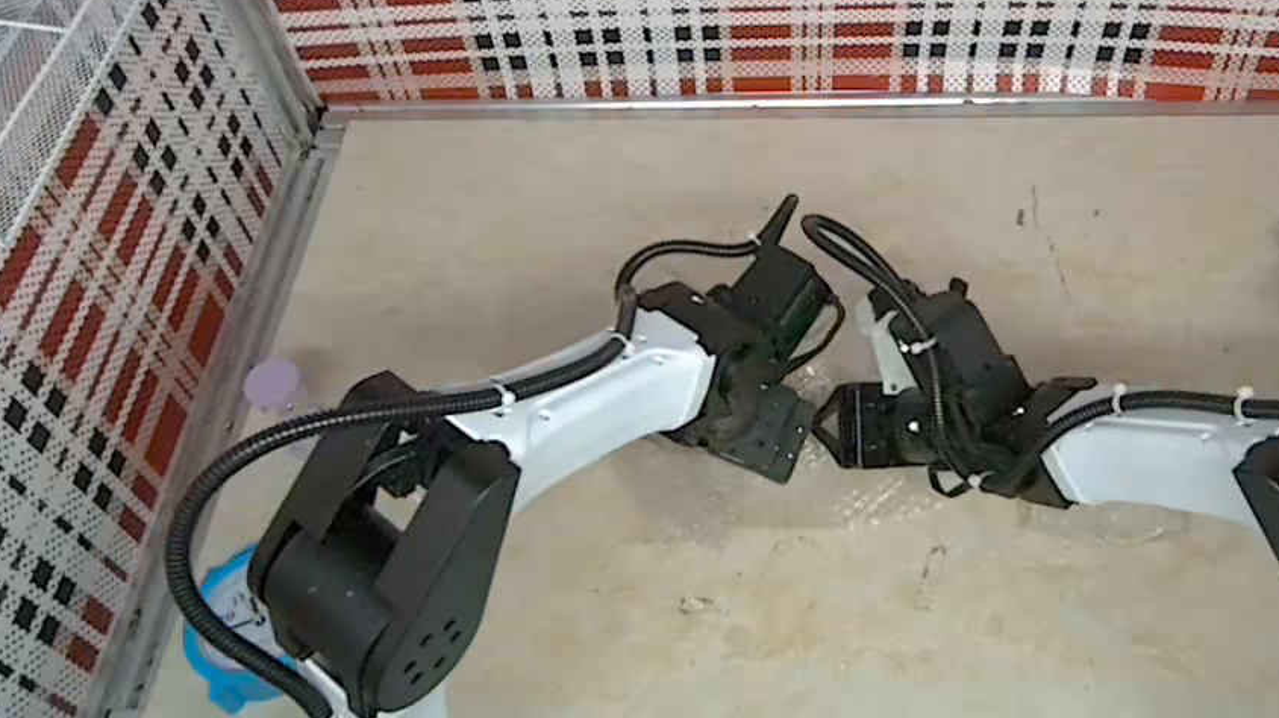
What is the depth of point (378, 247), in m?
1.117
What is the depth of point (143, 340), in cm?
97.9
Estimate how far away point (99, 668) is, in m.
0.904
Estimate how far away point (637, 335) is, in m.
0.638
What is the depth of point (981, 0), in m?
1.195
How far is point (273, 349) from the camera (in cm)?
105.1
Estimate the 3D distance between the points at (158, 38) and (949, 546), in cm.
83.2
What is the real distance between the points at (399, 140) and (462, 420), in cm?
80.7
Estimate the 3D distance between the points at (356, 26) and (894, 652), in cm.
83.5
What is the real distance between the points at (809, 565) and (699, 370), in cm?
33.8
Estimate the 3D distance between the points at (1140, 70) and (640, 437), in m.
0.842
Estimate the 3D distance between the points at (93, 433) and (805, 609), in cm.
59.7
